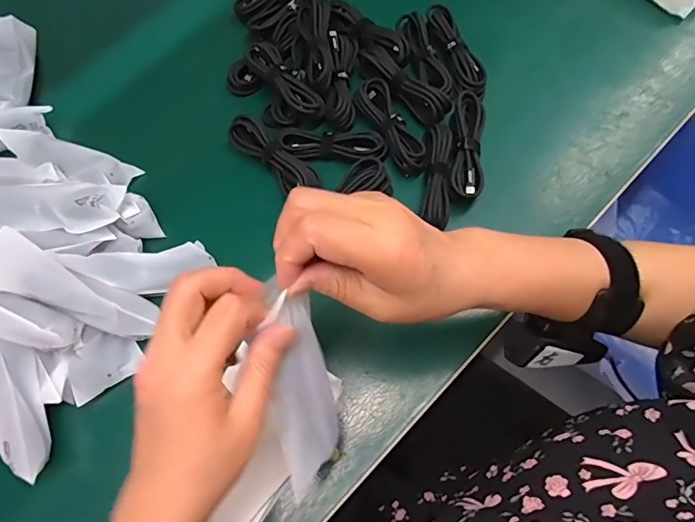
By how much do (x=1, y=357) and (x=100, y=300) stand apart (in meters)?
0.088

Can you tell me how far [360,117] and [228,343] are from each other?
0.323m

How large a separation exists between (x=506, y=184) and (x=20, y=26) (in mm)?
606

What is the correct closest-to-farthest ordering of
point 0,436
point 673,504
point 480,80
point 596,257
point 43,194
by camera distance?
point 673,504, point 596,257, point 0,436, point 43,194, point 480,80

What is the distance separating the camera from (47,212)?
39.2cm

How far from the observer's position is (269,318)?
248mm

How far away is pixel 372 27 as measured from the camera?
1.637ft

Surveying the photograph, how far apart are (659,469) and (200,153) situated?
1.608 feet

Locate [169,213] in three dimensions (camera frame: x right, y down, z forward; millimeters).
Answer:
(-207, -55, 529)

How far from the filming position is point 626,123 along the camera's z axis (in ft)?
1.553

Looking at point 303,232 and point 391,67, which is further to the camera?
point 391,67

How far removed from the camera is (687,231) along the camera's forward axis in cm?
123.0

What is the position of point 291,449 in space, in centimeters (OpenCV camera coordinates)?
(-3.6, 11.8, 29.1)

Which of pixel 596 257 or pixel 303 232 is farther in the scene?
pixel 596 257

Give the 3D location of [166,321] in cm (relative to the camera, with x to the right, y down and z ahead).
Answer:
(-9.3, 3.1, 23.3)

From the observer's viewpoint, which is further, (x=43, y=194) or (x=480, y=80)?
(x=480, y=80)

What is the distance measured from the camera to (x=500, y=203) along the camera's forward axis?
608mm

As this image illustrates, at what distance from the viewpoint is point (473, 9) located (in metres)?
0.578

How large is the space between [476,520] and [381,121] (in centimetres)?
34.8

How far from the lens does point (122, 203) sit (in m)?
0.422

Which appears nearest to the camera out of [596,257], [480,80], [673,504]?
[673,504]

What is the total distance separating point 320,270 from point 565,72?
0.423m

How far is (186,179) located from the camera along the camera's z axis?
0.531 m
